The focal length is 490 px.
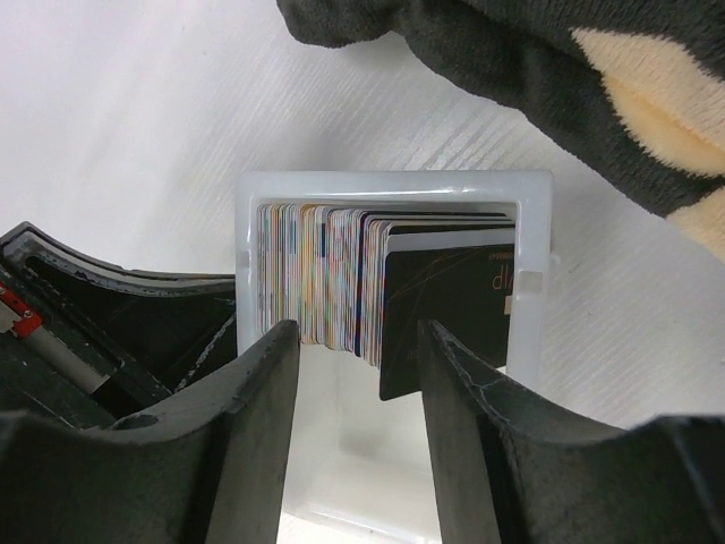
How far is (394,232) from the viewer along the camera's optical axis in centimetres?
16.1

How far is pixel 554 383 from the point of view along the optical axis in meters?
0.230

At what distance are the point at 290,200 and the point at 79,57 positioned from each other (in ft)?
0.827

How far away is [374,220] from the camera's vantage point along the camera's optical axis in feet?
0.557

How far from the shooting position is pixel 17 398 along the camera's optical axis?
6.25 inches

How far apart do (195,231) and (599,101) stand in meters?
0.240

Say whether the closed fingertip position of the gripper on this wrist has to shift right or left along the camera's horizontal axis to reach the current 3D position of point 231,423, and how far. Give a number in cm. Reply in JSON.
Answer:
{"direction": "left", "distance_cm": 1.8}

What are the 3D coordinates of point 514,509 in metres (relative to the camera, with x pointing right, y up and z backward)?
(0.018, -0.028, -0.057)

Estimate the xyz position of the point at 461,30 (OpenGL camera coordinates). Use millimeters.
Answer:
(33, 81, -165)

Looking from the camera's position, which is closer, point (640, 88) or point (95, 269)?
point (640, 88)

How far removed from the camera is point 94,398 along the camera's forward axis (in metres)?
0.169

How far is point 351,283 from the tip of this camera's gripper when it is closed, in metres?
0.029

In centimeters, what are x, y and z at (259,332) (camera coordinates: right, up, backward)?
(-4.1, -2.4, -19.5)

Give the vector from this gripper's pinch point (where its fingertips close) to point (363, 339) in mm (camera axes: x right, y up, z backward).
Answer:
(2, -7, -25)

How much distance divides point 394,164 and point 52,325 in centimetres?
16.5

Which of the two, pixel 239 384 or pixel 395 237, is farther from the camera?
pixel 395 237

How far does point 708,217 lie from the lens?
0.487 feet

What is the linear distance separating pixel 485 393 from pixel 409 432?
18.6 cm

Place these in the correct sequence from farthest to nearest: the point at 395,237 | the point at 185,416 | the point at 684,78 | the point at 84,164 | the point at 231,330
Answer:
the point at 84,164, the point at 231,330, the point at 395,237, the point at 684,78, the point at 185,416

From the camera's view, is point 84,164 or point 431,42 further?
point 84,164

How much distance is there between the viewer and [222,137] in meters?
0.291

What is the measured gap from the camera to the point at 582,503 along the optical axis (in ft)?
0.147

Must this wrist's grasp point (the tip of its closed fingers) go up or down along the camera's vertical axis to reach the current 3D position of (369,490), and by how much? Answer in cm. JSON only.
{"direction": "down", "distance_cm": 9.8}

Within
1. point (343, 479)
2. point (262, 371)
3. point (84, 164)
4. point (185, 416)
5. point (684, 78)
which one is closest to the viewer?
point (185, 416)

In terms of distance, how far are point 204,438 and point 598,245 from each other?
199 mm

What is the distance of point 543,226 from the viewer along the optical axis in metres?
0.159

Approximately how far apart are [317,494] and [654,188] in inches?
8.53
